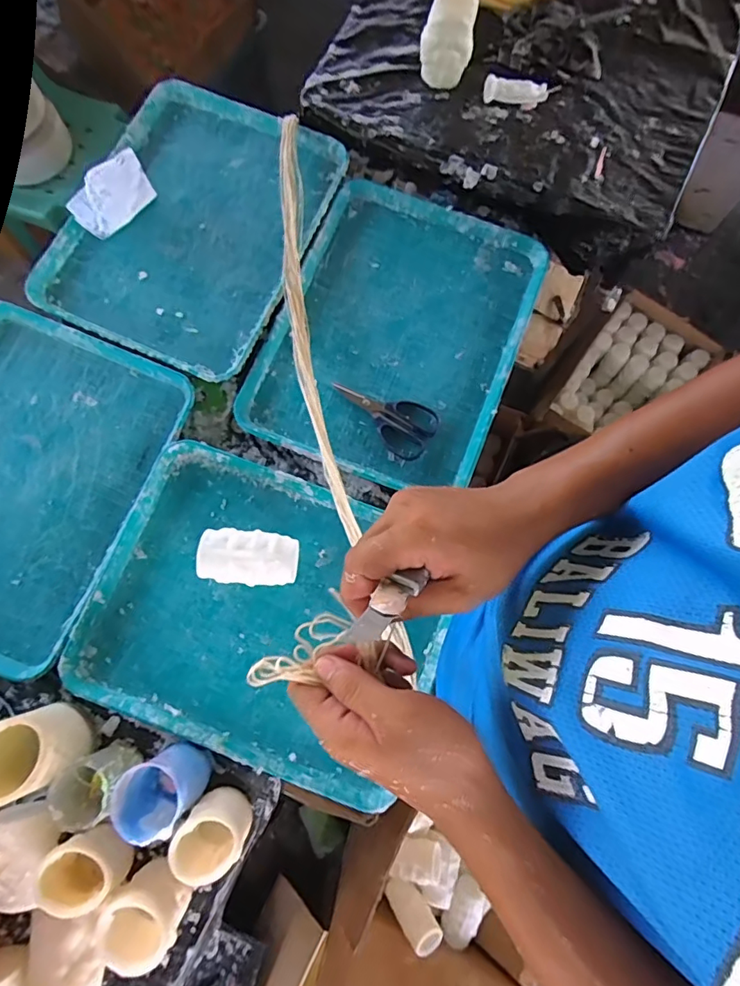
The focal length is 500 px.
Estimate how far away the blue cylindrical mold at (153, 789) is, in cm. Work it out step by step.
Opposite edges: (193, 745), (121, 838)
True span ~ 13.1 cm
Apparent span = sqrt((193 - 121)**2 + (838 - 745)**2) = 118 px
Depth = focal length * true span / apparent span = 500 * 13.1 / 118 = 55.5 cm
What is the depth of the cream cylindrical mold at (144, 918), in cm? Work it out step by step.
Opposite edges: (177, 881), (106, 968)
True span ~ 11.9 cm
Apparent span = sqrt((177 - 106)**2 + (968 - 881)**2) = 112 px
Depth = focal length * true span / apparent span = 500 * 11.9 / 112 = 53.1 cm
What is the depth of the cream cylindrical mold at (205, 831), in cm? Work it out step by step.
Opposite edges: (243, 793), (180, 882)
True span ~ 12.0 cm
Apparent span = sqrt((243 - 180)**2 + (882 - 793)**2) = 109 px
Depth = focal length * true span / apparent span = 500 * 12.0 / 109 = 55.0 cm
